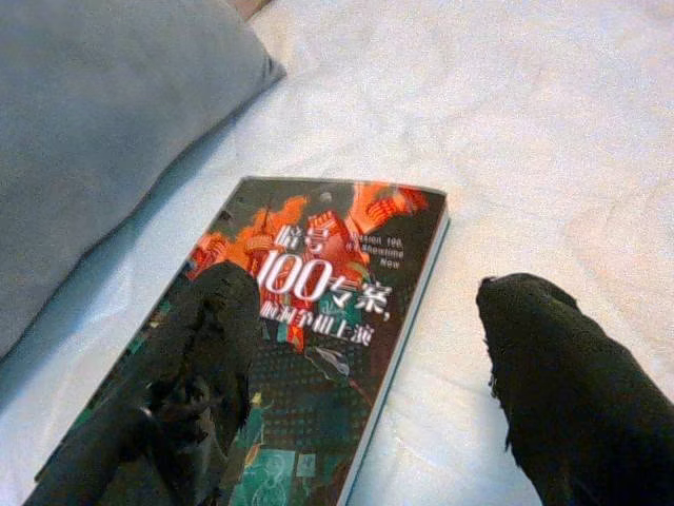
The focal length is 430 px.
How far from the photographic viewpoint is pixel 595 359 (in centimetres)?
6.7

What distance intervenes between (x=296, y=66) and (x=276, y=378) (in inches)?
12.42

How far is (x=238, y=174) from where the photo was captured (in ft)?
1.068

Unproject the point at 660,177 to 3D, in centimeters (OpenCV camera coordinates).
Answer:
(16.9, -3.9, 22.1)

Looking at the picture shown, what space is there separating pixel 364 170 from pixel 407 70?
0.120 meters

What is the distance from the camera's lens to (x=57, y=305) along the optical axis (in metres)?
0.292

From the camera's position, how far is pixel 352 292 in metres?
0.208

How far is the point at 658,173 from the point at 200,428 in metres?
0.256

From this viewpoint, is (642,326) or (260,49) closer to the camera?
(642,326)

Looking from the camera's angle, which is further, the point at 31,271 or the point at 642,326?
the point at 31,271

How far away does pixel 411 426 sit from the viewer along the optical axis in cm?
18.1

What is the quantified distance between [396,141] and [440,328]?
14.6cm

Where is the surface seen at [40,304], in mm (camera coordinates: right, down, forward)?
(-194, 34, 284)

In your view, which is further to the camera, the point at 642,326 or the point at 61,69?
the point at 61,69

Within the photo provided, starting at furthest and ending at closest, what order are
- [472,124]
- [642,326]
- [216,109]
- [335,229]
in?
[216,109] > [472,124] > [335,229] > [642,326]

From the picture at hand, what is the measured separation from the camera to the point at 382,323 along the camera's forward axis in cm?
19.4

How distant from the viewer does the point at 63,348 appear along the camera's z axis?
26.8 cm

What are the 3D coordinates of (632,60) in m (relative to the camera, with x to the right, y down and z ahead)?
(0.196, -0.126, 0.281)

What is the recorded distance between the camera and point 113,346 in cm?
25.7

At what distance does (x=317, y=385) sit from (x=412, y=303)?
56mm

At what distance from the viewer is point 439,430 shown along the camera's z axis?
6.94 inches

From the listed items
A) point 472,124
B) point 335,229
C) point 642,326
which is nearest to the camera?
point 642,326

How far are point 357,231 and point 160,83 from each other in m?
0.186
